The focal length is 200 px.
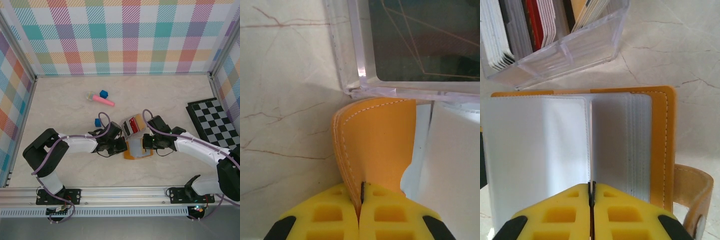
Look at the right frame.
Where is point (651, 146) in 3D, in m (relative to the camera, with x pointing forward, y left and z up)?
(0.107, -0.028, -0.014)

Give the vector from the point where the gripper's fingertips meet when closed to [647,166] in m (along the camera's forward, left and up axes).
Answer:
(0.017, -0.030, 0.010)

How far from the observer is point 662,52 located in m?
0.131

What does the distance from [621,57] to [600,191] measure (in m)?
0.095

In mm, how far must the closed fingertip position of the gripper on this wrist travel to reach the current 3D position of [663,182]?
41

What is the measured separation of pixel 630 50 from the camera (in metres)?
0.137

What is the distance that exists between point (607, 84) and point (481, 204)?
0.627 feet

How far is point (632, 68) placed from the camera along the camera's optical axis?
0.453ft

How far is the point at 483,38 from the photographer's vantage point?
0.347 feet

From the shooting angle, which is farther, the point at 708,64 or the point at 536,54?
the point at 708,64

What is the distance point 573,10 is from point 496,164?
109mm

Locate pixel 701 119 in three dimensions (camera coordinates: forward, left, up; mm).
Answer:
(129, -65, 0)

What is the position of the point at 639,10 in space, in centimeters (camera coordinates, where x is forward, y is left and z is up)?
(13.2, -2.6, 7.3)

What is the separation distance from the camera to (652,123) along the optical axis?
10.5 centimetres

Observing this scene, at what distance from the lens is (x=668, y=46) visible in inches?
5.09

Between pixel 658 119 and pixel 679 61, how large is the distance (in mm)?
49

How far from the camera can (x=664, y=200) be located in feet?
0.357

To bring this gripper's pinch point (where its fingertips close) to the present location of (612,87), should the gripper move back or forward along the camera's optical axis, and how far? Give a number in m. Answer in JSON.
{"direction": "forward", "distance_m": 0.052}

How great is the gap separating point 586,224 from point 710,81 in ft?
0.369

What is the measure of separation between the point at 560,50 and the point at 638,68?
59mm

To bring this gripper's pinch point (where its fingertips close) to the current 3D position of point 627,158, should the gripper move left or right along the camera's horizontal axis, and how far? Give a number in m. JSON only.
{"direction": "right", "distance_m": 0.020}

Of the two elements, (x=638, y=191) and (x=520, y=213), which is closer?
(x=520, y=213)

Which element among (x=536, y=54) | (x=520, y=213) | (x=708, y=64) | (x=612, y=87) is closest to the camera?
(x=520, y=213)

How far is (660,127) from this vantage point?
0.342 feet

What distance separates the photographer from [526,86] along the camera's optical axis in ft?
0.546

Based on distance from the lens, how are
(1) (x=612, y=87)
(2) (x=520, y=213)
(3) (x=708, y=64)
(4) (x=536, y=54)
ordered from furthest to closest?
(1) (x=612, y=87), (3) (x=708, y=64), (4) (x=536, y=54), (2) (x=520, y=213)
